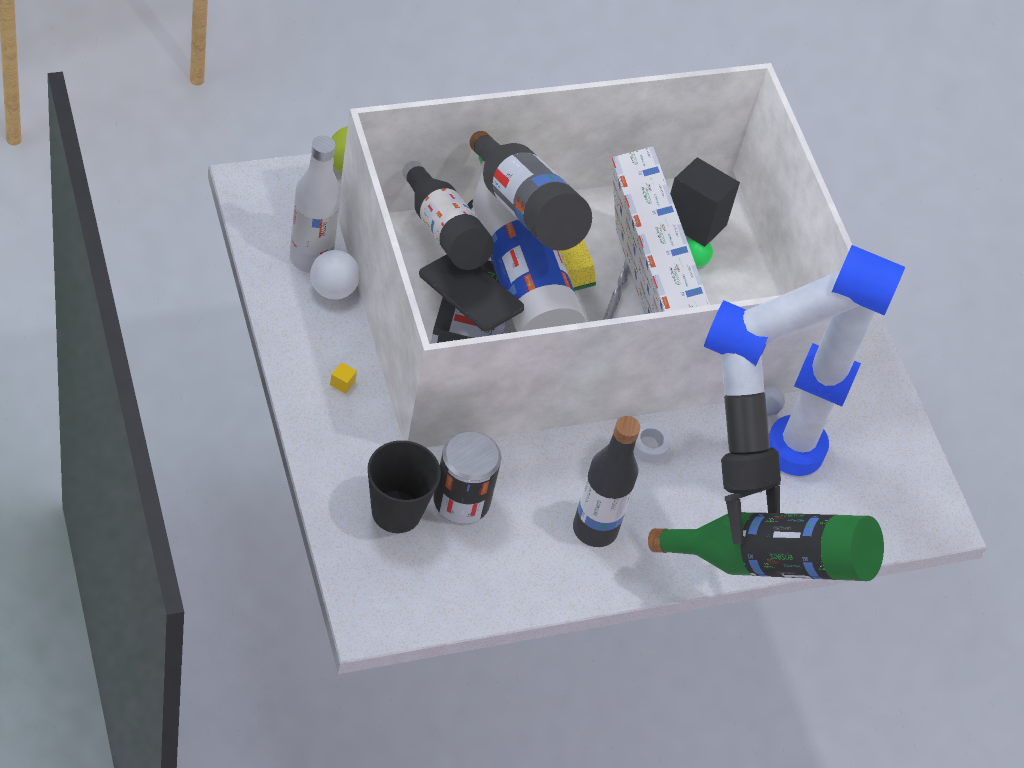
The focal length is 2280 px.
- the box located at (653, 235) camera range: 9.8 feet.
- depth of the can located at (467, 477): 9.2 feet.
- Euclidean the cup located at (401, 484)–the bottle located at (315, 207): 1.3 feet.
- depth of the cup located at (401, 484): 9.5 feet.
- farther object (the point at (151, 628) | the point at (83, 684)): The point at (83, 684).
